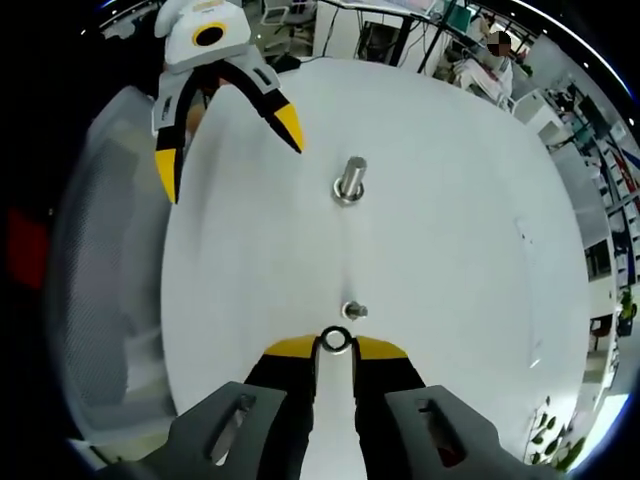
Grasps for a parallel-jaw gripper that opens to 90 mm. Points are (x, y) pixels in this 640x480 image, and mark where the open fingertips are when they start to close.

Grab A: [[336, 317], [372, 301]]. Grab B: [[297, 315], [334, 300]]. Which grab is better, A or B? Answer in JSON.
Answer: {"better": "A", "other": "misses"}

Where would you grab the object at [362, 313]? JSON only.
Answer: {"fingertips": [[341, 311], [369, 311]]}

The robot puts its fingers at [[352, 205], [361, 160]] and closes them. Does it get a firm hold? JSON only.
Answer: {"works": true}

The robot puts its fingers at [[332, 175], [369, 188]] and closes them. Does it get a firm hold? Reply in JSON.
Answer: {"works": true}

